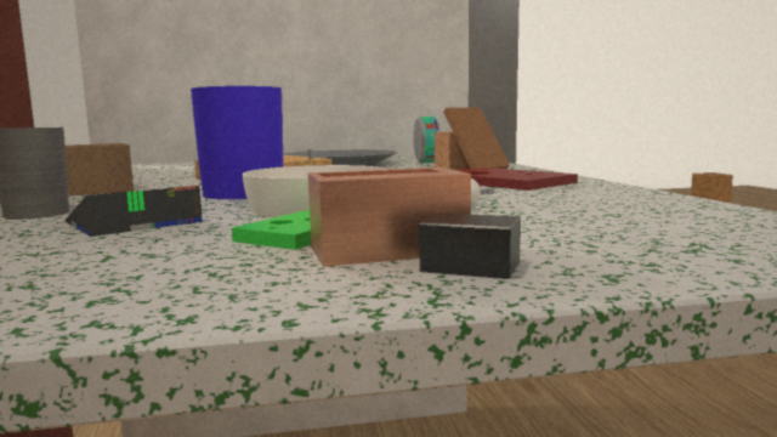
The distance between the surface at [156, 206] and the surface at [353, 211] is 207mm.
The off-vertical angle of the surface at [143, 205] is 0 deg.
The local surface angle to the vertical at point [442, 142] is 0 deg.
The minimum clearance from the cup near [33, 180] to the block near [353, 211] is 292mm.
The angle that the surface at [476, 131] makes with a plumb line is 36 deg.
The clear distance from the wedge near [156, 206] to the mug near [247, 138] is 73mm.
